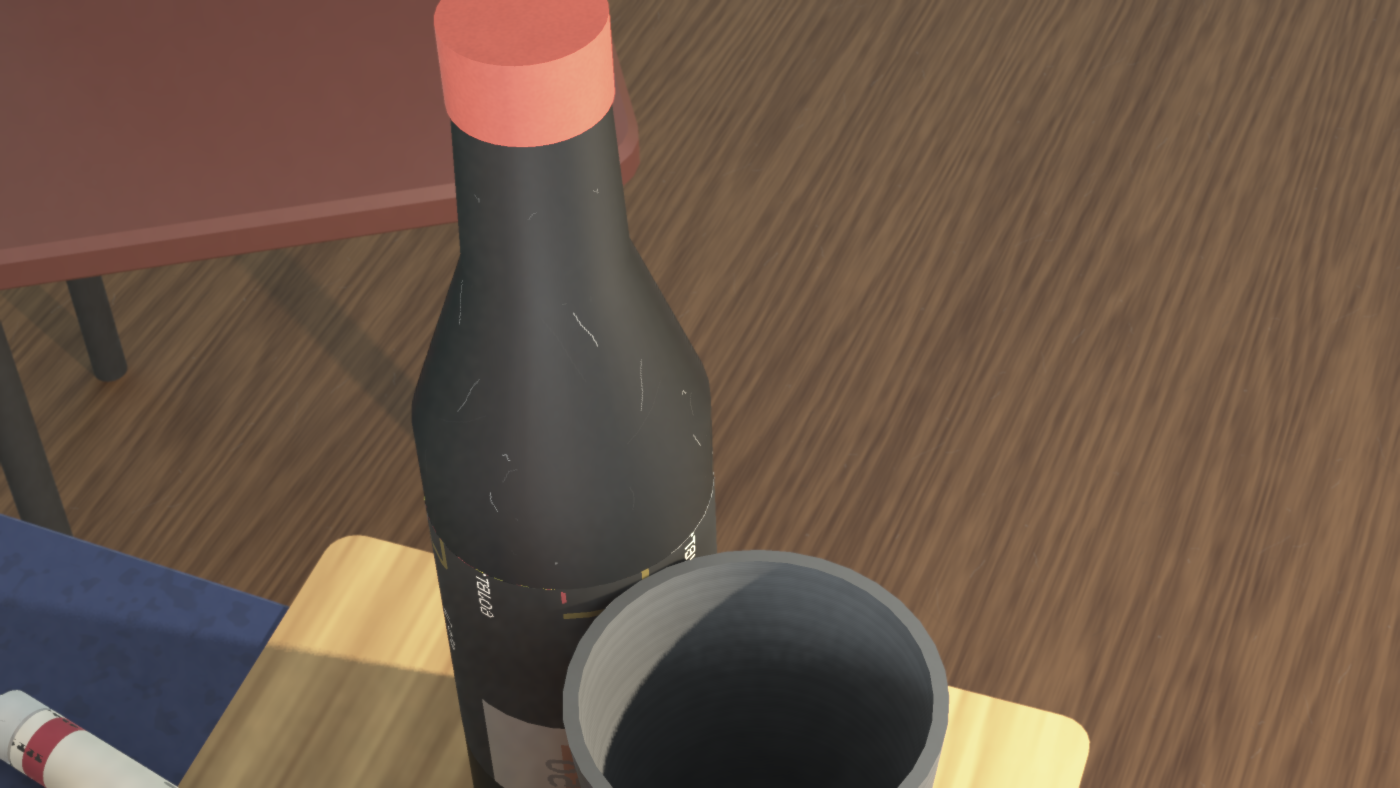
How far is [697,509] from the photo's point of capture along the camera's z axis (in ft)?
1.48

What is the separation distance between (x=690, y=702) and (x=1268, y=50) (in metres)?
1.82

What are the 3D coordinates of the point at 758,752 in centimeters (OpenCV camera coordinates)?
(1.3, 7.7, 48.5)

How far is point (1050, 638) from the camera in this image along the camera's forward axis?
165.4 centimetres

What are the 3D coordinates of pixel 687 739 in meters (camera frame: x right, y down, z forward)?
(-0.003, 0.073, 0.477)

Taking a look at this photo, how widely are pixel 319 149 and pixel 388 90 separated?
2.67 inches

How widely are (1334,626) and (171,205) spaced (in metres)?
0.89

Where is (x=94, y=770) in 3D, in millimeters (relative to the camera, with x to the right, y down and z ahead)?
(-145, 90, 537)

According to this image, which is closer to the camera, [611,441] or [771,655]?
[611,441]

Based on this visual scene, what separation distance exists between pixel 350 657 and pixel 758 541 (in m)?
1.16

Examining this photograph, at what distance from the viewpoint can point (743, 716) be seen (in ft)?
1.57

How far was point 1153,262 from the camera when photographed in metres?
1.95

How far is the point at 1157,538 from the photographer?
1721 mm

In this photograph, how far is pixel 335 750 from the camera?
560 mm

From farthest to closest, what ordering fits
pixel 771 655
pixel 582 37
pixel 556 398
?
pixel 771 655, pixel 556 398, pixel 582 37

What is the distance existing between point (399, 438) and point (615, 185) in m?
1.44

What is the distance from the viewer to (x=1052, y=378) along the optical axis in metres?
1.85

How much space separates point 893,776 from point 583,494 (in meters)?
0.09

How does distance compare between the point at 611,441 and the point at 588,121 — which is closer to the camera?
the point at 588,121

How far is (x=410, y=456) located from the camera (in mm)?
1807

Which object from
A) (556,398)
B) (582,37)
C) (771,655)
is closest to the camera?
(582,37)

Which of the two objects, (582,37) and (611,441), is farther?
(611,441)

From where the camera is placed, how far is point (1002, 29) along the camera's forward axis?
2.20 metres
